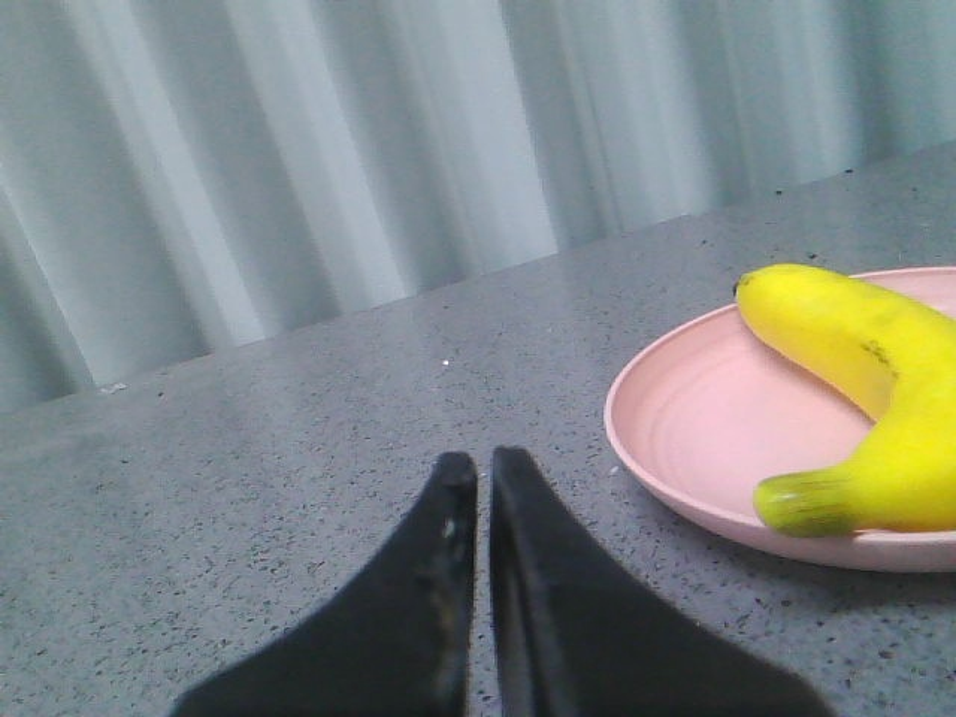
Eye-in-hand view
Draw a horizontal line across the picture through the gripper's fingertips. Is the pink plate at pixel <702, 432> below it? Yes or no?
no
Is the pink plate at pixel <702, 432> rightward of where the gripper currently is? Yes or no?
yes
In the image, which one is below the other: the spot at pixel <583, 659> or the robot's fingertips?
the spot at pixel <583, 659>
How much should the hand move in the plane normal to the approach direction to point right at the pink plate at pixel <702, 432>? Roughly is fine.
10 cm to the right / 8 cm down
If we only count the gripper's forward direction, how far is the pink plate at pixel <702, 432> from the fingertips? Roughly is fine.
19 cm
